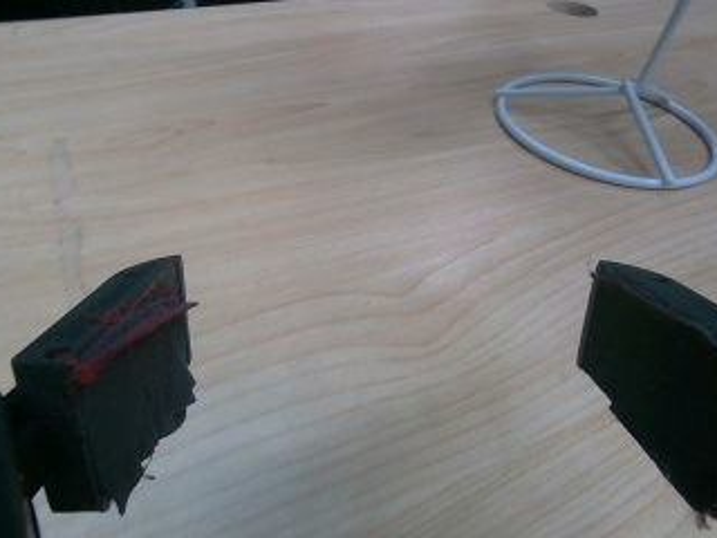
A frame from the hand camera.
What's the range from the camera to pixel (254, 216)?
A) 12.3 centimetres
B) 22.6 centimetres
B) 22.6 centimetres
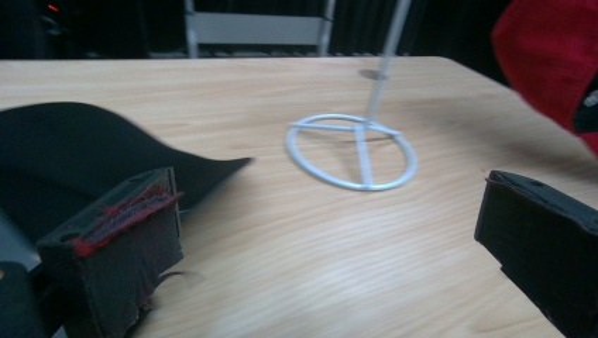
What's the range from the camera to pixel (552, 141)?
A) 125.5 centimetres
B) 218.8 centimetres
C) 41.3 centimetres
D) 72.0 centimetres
C) 41.3 centimetres
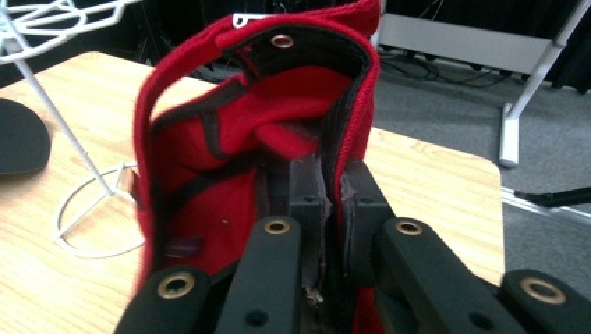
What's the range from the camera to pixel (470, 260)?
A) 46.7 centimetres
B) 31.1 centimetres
B) 31.1 centimetres
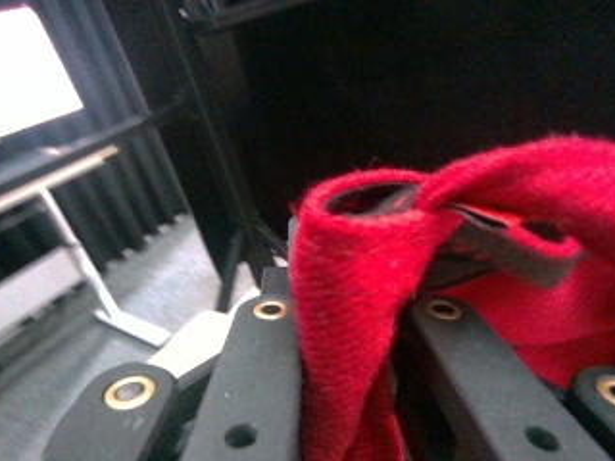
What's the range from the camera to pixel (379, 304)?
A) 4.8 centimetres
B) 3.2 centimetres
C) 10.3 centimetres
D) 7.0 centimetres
D) 7.0 centimetres
